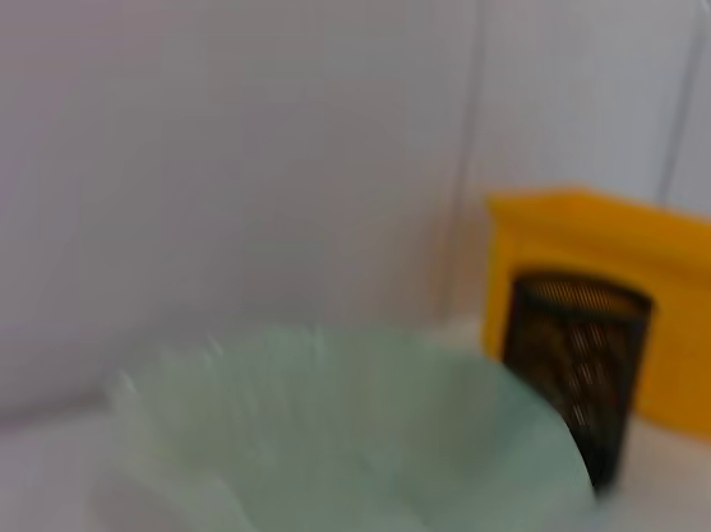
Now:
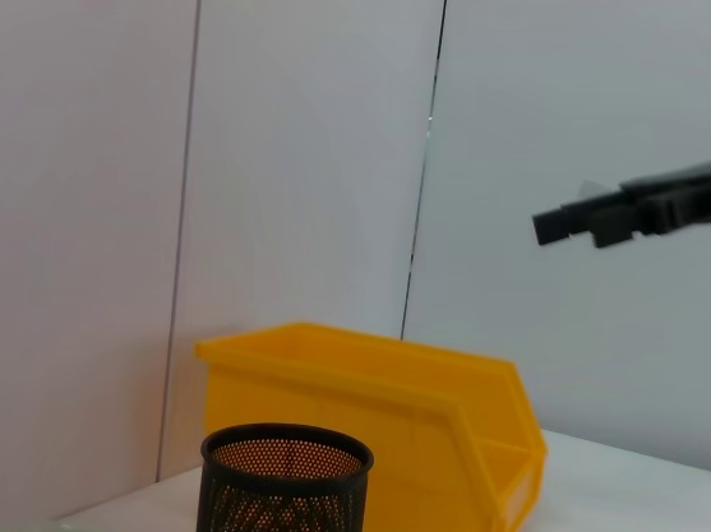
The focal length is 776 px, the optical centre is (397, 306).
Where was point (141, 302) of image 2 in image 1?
[442, 162]
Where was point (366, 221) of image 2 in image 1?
[641, 98]
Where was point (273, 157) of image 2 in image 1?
[564, 30]
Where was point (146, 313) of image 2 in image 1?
[444, 172]
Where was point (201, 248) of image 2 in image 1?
[493, 116]
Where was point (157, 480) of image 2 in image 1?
[440, 319]
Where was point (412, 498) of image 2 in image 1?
[680, 353]
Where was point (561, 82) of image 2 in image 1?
out of view
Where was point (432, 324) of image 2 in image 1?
[694, 209]
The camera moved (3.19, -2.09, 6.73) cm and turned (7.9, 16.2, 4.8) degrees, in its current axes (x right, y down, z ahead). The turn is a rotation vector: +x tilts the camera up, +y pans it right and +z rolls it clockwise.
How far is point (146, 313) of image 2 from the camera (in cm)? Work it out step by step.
Match in image 1: (444, 172)
Lens distortion: small
Without the rotation = (444, 172) rotated by (-7.9, -16.2, -4.8) degrees = (215, 285)
Shift in x = 215 − 146 = 69 px
Pixels from centre = 215 − 397 = -182 px
Depth = (focal length × move right − pixels from centre × move ahead) / shift = (776 × 3.19 − (-182) × 6.73) / 69 = (2475.44 − (-1224.86)) / 69 = 3700.3 / 69 = 53.6 cm
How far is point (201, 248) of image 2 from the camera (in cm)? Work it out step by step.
Match in image 1: (493, 116)
Lens distortion: small
Without the rotation = (493, 116) rotated by (-7.9, -16.2, -4.8) degrees = (261, 228)
Shift in x = 261 − 201 = 60 px
Pixels from centre = 261 − 397 = -136 px
Depth = (focal length × move right − pixels from centre × move ahead) / shift = (776 × 3.19 − (-136) × 6.73) / 60 = (2475.44 − (-915.28)) / 60 = 3390.72 / 60 = 56.5 cm
